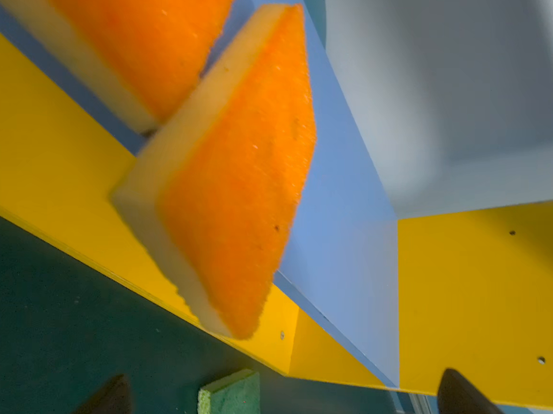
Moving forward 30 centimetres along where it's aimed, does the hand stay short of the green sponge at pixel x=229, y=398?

Nope

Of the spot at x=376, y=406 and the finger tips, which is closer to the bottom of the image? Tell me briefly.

The spot at x=376, y=406 is closer to the bottom edge than the finger tips.

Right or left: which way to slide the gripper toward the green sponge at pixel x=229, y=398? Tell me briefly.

Going by the photo, left.

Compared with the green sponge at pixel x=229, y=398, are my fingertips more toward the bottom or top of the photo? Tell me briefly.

The fingertips are closer to the top edge than the green sponge at pixel x=229, y=398.

